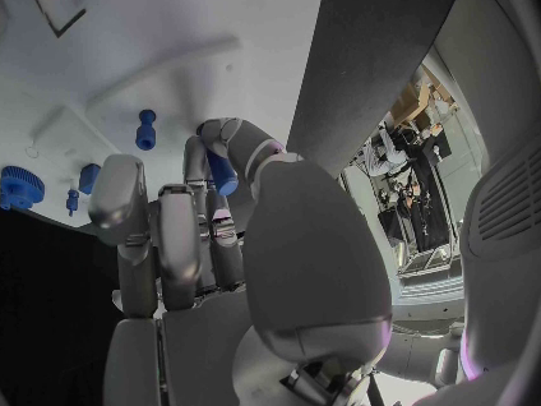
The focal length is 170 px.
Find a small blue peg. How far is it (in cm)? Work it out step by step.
Location: (147, 128)
Edge pixels: (145, 110), (145, 150)
Apparent span = 150 - 110 = 40 px
Physical span ≈ 2.2 cm
Depth = focal length × physical span / apparent span = 170 × 2.2 / 40 = 9.4 cm
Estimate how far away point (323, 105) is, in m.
0.17
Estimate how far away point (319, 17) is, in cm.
8.6
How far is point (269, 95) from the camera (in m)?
0.13
